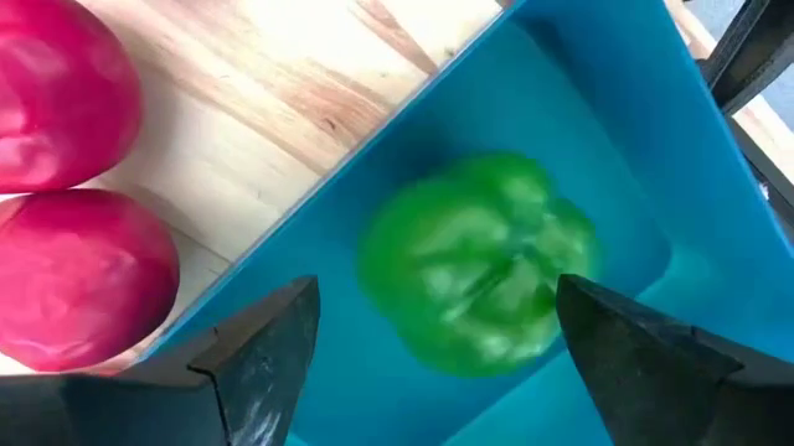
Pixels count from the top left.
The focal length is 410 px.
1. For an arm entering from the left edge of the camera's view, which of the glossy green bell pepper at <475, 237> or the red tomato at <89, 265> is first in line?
the red tomato
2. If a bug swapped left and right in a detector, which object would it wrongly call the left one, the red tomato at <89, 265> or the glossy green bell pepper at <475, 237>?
the glossy green bell pepper
